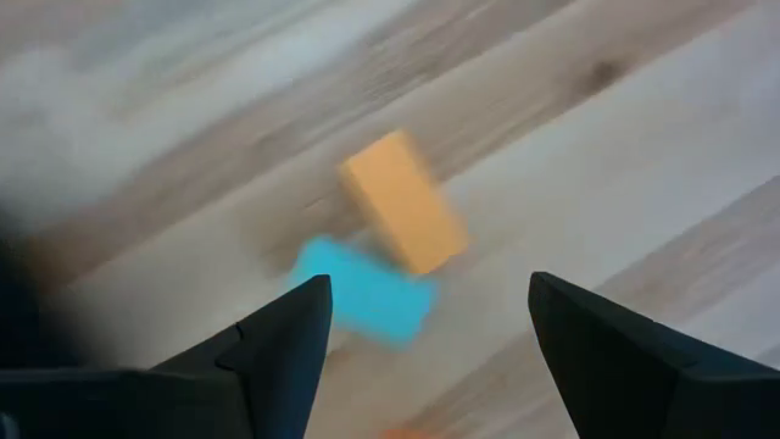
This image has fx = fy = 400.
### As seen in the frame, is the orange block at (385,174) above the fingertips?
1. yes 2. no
1. yes

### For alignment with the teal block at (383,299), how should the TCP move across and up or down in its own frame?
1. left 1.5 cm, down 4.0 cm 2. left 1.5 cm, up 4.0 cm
1. left 1.5 cm, down 4.0 cm

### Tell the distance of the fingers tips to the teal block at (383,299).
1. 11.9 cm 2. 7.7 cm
2. 7.7 cm

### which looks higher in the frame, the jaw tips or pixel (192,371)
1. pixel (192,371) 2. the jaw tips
2. the jaw tips

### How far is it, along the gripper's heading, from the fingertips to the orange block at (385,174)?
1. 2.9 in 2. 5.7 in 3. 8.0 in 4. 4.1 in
1. 2.9 in

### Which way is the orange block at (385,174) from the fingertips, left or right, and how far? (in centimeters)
left 1.4 cm

